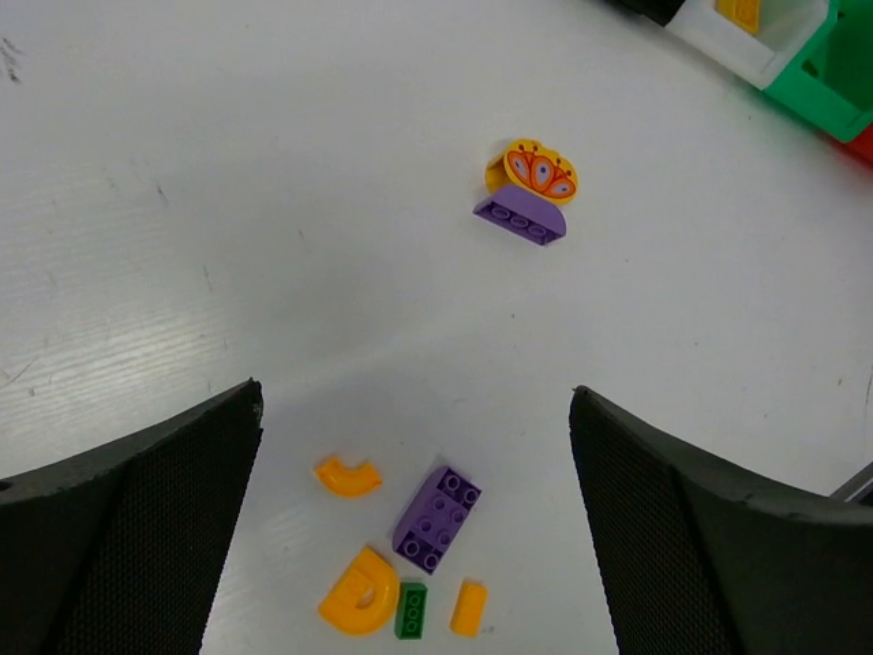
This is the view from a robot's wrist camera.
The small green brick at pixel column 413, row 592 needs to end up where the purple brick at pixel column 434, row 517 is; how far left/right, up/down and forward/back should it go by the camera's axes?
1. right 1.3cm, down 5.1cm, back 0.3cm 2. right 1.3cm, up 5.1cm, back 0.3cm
2
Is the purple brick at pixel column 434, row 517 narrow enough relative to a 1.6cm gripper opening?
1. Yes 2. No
2
